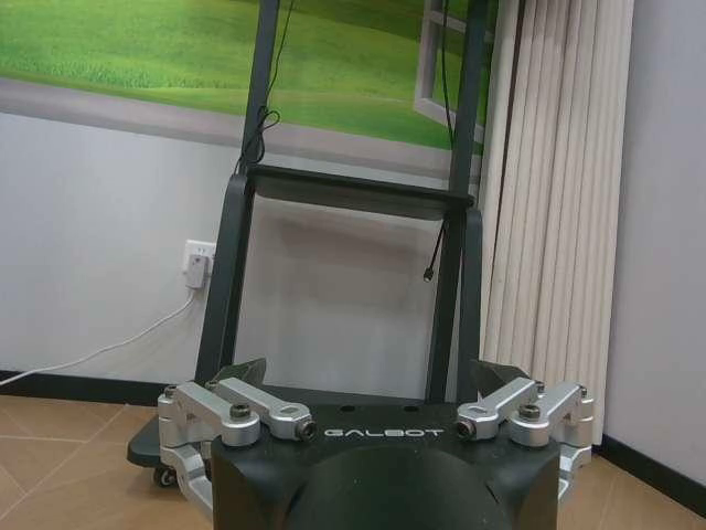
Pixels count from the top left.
Query: Estimate the camera's range to point <259, 237>.
(A) 1150 millimeters (B) 3396 millimeters (C) 1976 millimeters
Result: A
Query: Which is the more distant of point <300, 263> and the black TV stand at pixel <359, 192>?
(A) the black TV stand at pixel <359, 192> (B) point <300, 263>
Result: B
Query: Could you estimate how far point <568, 237> is from the camera?
(A) 556 millimeters (B) 1567 millimeters (C) 786 millimeters (D) 1110 millimeters
Result: D
